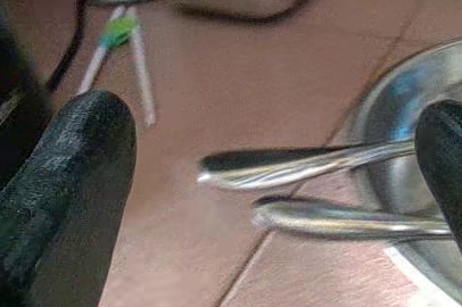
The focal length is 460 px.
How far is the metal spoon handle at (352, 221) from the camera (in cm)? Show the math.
Physical span ≈ 1.1 cm
Endpoints: (350, 239), (354, 207)
Apparent span = √((354 - 350)² + (239 - 207)²) = 32 px
Depth = focal length · physical span / apparent span = 460 · 1.1 / 32 = 15.8 cm
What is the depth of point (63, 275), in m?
0.065
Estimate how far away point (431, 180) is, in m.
0.097
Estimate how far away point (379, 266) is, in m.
0.171
